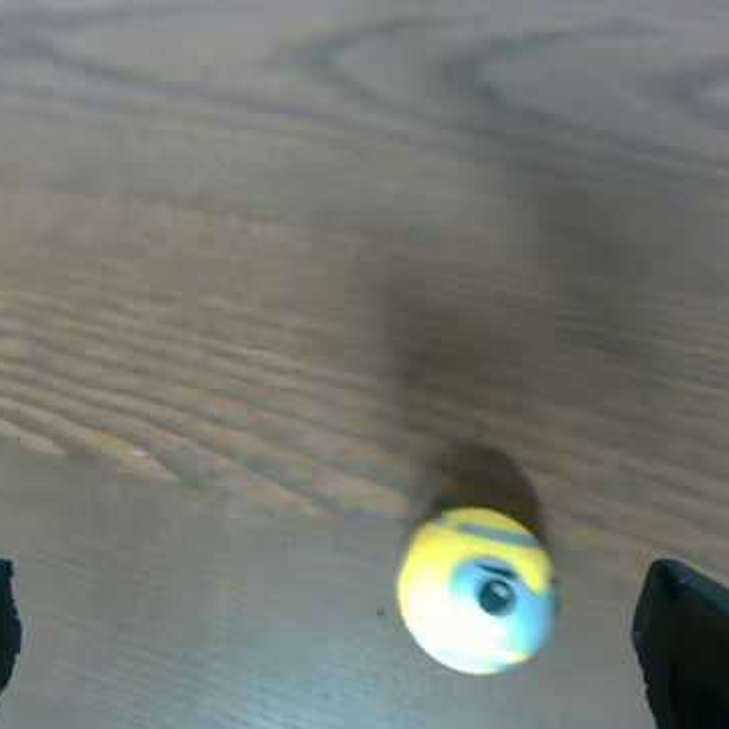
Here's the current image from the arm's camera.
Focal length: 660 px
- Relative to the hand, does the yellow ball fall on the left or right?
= right
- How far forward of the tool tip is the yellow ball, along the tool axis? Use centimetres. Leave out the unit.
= 9.8
